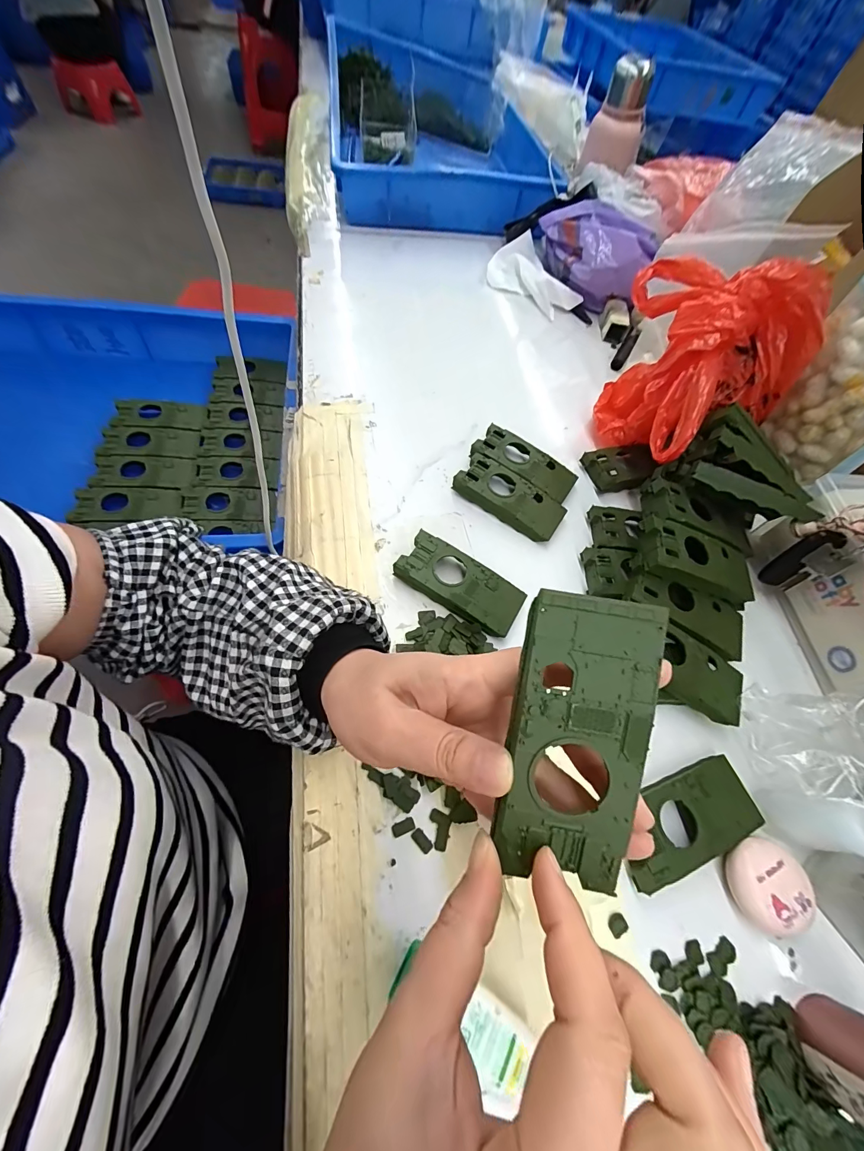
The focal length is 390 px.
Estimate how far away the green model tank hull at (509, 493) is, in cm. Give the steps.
Edges: (461, 470), (555, 531)
Actual size ≈ 10.6 cm
Size in pixels = √((555 - 461)² + (531 - 470)²) = 112 px
Depth = focal length × actual size / size in pixels = 390 × 10.6 / 112 = 36.9 cm
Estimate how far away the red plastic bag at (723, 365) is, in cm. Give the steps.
Edges: (596, 443), (826, 271)
Actual size ≈ 27.0 cm
Size in pixels = √((826 - 596)² + (443 - 271)²) = 287 px
Depth = focal length × actual size / size in pixels = 390 × 27.0 / 287 = 36.7 cm
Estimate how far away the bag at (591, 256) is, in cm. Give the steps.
Edges: (539, 221), (634, 279)
Actual size ≈ 15.5 cm
Size in pixels = √((634 - 539)² + (279 - 221)²) = 111 px
Depth = focal length × actual size / size in pixels = 390 × 15.5 / 111 = 54.5 cm
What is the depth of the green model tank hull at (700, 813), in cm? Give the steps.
Edges: (628, 874), (755, 804)
Actual size ≈ 9.5 cm
Size in pixels = √((755 - 628)² + (874 - 804)²) = 145 px
Depth = focal length × actual size / size in pixels = 390 × 9.5 / 145 = 25.6 cm
